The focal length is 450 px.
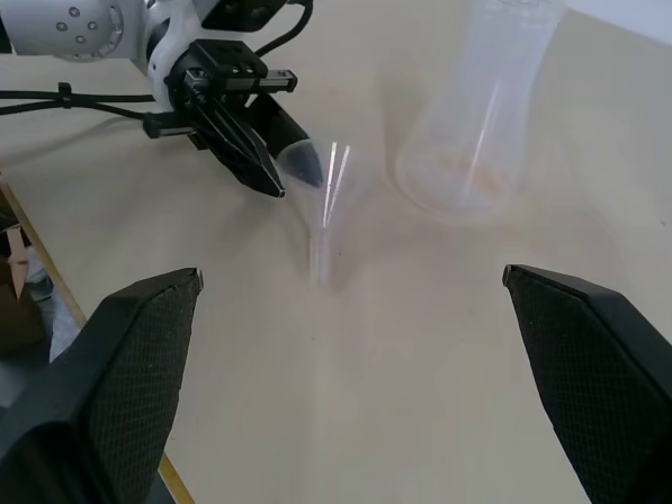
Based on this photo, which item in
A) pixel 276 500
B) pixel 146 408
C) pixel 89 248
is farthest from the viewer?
pixel 89 248

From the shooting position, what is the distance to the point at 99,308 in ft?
0.235

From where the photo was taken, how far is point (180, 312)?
8.8cm

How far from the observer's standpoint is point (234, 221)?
0.282 metres

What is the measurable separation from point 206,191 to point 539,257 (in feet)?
0.733

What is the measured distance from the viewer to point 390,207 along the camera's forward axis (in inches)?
11.91

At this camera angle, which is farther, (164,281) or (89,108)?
(89,108)

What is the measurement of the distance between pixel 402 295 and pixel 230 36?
186mm

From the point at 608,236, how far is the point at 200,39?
296mm

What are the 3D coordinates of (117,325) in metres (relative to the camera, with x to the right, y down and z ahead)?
(-0.033, 0.011, 0.067)

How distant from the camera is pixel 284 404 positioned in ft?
0.703

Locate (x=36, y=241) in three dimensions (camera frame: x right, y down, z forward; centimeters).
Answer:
(-17.7, -0.6, 25.9)

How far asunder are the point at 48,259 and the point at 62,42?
130mm

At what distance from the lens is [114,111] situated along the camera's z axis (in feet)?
1.082

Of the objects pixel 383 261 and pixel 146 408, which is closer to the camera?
pixel 146 408

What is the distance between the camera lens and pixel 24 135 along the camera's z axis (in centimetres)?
30.6

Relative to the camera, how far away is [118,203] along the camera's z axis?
28.2 cm

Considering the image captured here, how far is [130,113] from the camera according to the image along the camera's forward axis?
12.93 inches

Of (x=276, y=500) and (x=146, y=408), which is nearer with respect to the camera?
(x=146, y=408)

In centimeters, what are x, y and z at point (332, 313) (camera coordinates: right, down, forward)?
(-0.2, 3.4, 24.9)

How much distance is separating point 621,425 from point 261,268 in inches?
8.50

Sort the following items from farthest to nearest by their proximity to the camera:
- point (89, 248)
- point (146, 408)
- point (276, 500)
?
point (89, 248) > point (276, 500) > point (146, 408)

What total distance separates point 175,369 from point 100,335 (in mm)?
21
